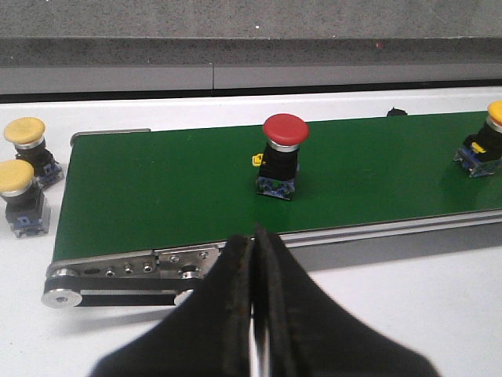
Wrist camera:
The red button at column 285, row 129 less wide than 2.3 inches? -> yes
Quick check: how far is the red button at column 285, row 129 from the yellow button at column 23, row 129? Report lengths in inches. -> 10.4 inches
